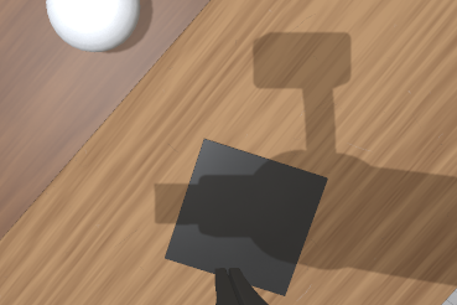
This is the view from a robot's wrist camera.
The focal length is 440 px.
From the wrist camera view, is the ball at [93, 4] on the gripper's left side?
yes

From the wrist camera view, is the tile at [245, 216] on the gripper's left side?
no

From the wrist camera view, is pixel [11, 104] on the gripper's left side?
yes

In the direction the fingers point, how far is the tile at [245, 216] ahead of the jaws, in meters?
0.109 m

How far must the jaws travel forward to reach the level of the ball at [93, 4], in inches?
2.5 in

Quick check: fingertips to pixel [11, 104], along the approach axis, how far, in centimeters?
11.4 cm

